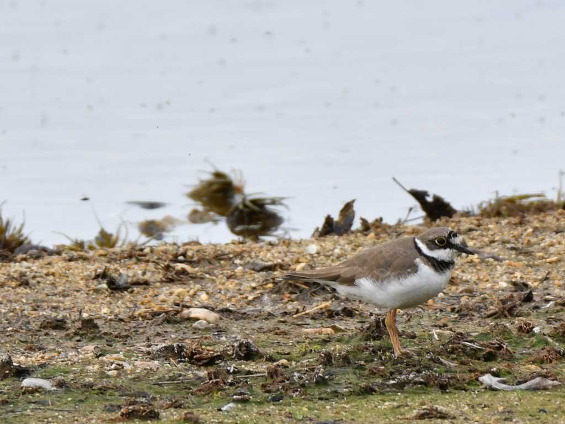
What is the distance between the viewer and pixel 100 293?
1604 centimetres

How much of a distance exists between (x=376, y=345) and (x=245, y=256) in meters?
3.87

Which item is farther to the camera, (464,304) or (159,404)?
(464,304)

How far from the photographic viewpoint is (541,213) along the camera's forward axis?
18.9m

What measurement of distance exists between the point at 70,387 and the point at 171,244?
242 inches

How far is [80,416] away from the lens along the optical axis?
1166 cm

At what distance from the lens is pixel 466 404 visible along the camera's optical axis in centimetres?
1180

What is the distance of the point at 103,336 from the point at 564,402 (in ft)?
11.2

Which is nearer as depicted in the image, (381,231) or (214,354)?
(214,354)

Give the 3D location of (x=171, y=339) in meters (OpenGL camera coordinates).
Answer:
(-0.56, -0.65, -14.34)

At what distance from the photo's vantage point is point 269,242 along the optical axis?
18486 millimetres

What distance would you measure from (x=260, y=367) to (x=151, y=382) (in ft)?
1.92

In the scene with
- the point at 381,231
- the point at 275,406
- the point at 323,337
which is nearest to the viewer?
the point at 275,406

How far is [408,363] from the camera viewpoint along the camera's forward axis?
13032 mm

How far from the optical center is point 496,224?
18320mm

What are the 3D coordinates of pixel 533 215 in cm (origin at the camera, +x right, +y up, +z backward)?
(166, -2, -1867)

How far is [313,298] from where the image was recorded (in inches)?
625

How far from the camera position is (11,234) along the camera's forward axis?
1913 cm

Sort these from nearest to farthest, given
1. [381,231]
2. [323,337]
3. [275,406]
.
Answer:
[275,406], [323,337], [381,231]

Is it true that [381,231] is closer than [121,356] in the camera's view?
No

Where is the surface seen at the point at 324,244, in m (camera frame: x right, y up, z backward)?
(0.26, -0.21, -17.89)

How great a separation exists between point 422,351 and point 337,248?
13.5 feet

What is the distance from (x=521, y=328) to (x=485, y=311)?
1.04m
